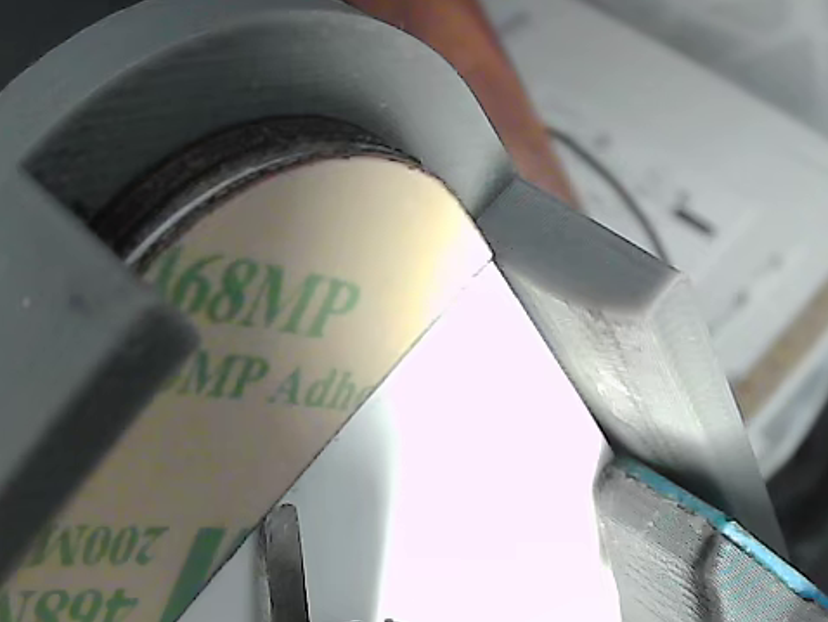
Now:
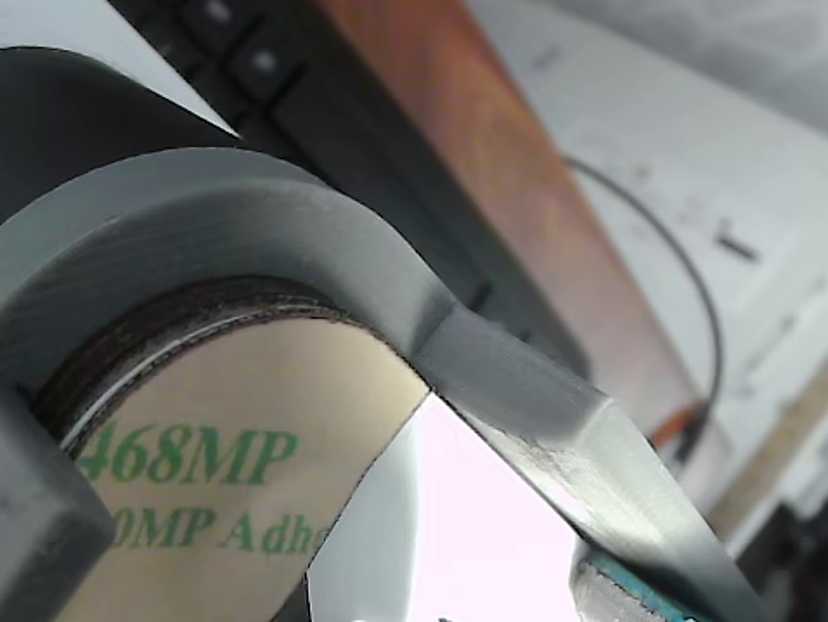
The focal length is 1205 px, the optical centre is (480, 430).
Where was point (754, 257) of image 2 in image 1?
[711, 231]
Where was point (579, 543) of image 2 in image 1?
[605, 447]
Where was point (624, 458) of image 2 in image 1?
[685, 341]
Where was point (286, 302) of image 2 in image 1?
[365, 142]
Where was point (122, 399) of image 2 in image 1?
[193, 220]
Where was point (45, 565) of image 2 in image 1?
[120, 372]
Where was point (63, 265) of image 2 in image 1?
[142, 75]
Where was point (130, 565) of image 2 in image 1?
[176, 412]
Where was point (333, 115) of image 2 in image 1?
hidden
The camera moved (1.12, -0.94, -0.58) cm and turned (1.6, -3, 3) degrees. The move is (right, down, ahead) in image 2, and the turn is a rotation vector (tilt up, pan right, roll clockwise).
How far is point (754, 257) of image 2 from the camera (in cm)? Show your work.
In image 1: (711, 231)
Lens distortion: too large to triangulate
Estimated depth ≈ 162.5 cm
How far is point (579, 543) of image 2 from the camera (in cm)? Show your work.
In image 1: (605, 447)
Lens distortion: small
Corrected for the turn = (605, 447) rotated by (-1.6, 3, -3) degrees = (671, 473)
Disparity in x = 671 − 579 = 92 px
Pixels from centre = 671 − 480 = 191 px
Depth = (focal length × move right − pixels from centre × move ahead) / disparity = (1205 × 1.12 − 191 × (-0.58)) / 92 = (1349.6 − (-110.78)) / 92 = 1460.38 / 92 = 15.9 cm
